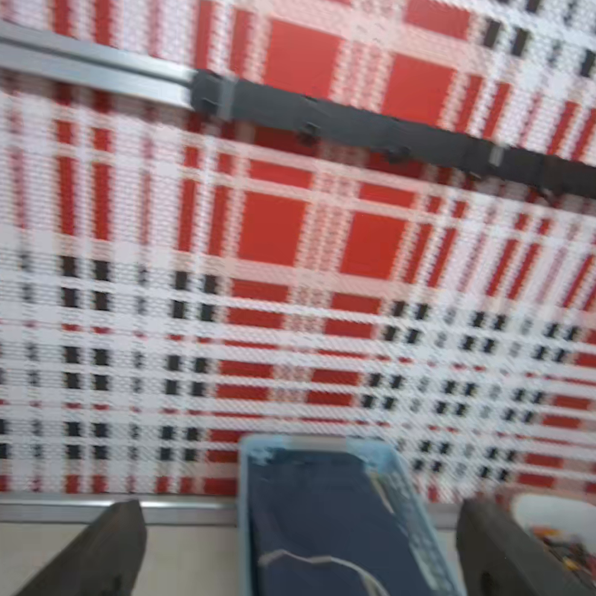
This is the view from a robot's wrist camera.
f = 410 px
What's the spacing between the jaw tips and the blue basket seen at (258,444), in centimetres? No need to be exact. Format: JSON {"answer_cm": 45}
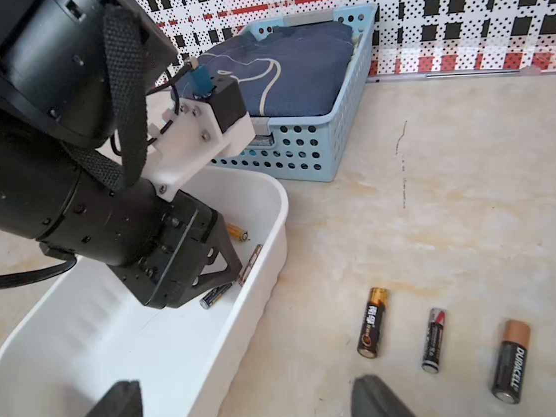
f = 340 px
What's the spacing between the jaw tips and the blue basket seen at (301,154), in centimetres? No need to be exact. Format: JSON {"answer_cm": 30}
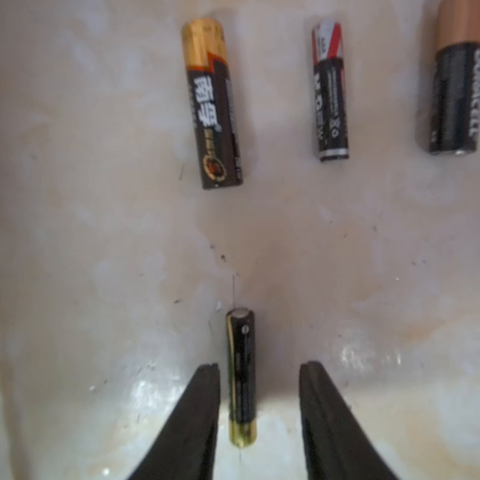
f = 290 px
What's the spacing between the jaw tips and the slim black-and-gold cylindrical battery seen at (240,317), in centimetres? No need to be exact. Format: JSON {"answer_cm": 2}
